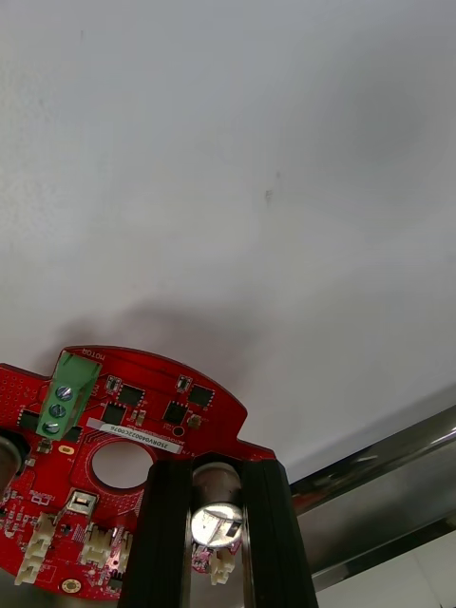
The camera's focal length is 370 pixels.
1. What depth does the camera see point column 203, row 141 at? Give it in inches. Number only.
4.2
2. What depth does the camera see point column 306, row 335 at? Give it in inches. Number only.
5.2
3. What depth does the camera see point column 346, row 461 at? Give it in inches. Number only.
6.1
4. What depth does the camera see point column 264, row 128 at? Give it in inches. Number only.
4.2
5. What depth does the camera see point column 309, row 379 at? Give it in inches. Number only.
5.5
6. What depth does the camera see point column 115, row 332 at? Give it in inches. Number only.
4.9
